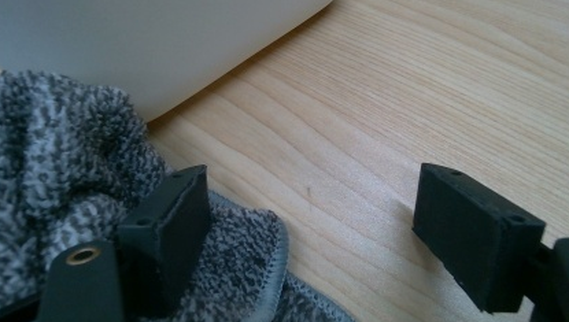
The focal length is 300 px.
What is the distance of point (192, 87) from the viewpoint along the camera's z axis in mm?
138

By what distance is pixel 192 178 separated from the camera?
8.2 cm

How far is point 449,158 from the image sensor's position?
11.7 centimetres

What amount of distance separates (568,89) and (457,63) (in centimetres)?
4.6

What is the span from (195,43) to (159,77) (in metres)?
0.02

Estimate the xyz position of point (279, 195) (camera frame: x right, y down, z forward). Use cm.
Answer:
(-0.2, 1.3, 11.5)

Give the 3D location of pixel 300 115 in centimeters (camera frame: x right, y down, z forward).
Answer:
(0.7, -2.0, 13.4)

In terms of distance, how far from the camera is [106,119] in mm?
90

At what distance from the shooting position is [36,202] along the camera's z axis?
0.08m

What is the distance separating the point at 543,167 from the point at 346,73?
0.09 metres

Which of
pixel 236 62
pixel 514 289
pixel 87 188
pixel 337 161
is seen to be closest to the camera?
pixel 514 289

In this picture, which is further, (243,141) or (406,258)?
(243,141)

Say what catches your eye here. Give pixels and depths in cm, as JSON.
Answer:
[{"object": "tub wall", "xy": [161, 44], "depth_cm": 11.8}, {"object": "grey knitted cloth", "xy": [56, 167], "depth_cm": 7.7}]

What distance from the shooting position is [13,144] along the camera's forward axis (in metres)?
0.08

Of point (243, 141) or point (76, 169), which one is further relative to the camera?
point (243, 141)

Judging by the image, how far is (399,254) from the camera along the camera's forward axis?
3.95 inches

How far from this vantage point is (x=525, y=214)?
62mm
